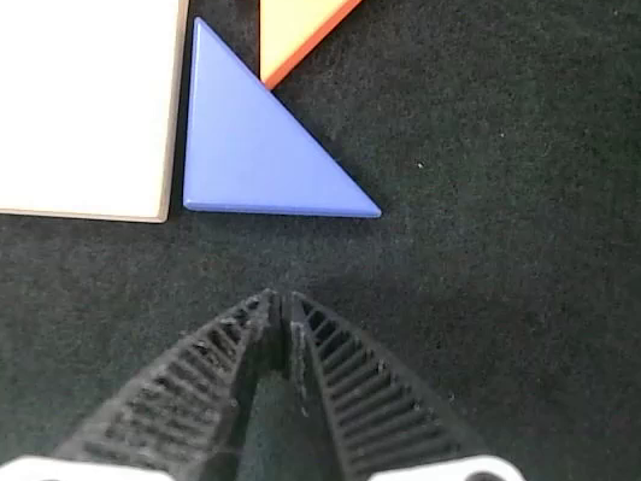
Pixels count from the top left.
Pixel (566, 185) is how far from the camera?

141 mm

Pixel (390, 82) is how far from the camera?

141 mm

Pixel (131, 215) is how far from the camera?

134 mm

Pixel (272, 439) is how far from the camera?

137 mm

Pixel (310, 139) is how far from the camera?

131 mm

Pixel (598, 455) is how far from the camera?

138 mm

